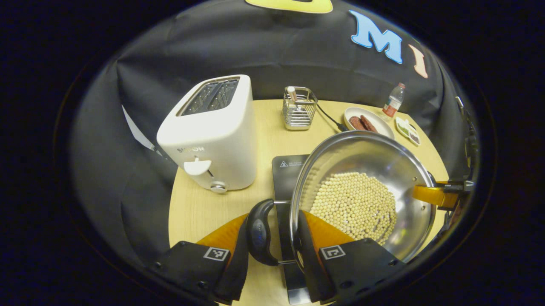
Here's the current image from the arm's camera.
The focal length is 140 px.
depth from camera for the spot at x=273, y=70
0.383 metres
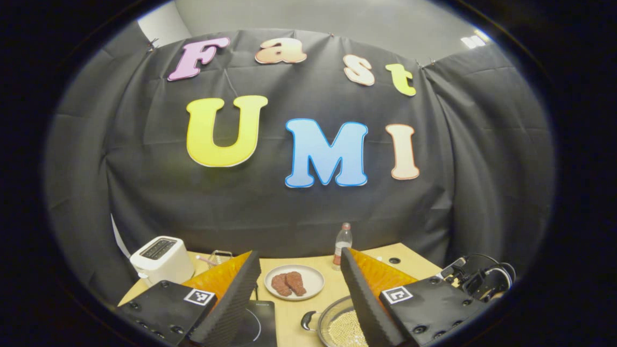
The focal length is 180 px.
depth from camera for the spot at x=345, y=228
0.579 metres
